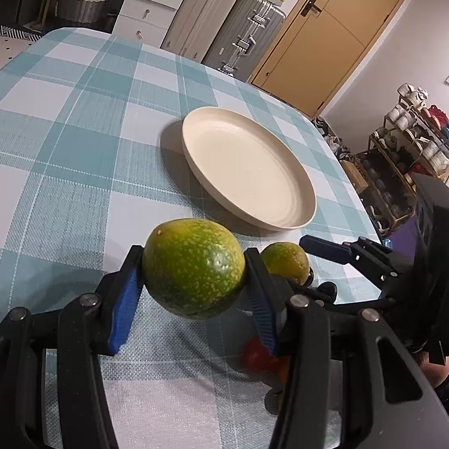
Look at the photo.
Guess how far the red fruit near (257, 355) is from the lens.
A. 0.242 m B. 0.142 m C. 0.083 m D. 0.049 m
B
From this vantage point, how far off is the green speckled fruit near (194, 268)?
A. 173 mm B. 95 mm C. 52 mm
B
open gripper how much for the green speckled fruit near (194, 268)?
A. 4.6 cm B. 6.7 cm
A
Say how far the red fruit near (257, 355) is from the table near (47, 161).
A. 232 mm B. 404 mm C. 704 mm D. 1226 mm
A
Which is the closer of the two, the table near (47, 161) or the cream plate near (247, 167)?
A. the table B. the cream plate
A
